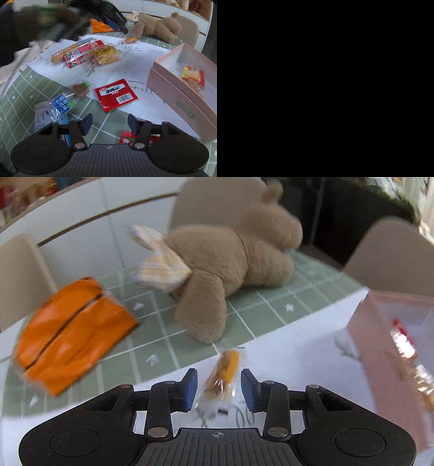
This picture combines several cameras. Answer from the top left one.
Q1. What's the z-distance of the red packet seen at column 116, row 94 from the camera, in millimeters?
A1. 199

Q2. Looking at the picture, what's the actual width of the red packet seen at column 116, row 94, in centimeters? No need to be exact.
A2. 7

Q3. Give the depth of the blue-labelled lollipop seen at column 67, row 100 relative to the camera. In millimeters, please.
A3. 180

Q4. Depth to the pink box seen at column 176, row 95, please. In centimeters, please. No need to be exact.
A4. 15

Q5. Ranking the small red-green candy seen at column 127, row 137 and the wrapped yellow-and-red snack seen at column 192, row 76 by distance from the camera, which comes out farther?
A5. wrapped yellow-and-red snack

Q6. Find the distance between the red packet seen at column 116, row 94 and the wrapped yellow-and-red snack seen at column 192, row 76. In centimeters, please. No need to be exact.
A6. 21

